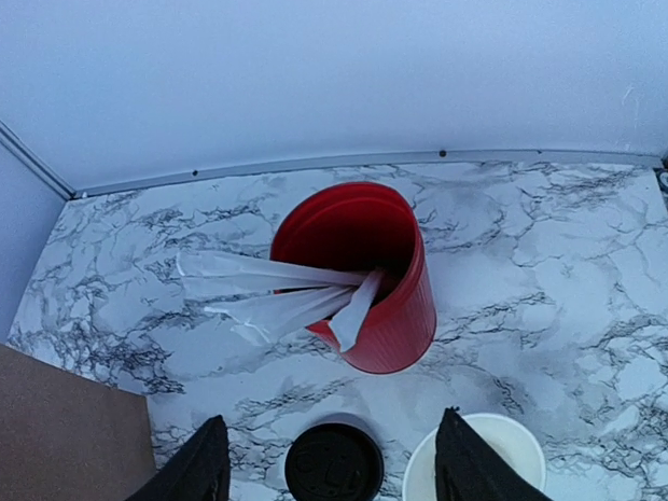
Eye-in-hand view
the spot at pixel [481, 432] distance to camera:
195 mm
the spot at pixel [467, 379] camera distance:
311 mm
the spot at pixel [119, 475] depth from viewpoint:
285 mm
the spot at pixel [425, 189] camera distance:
431 mm
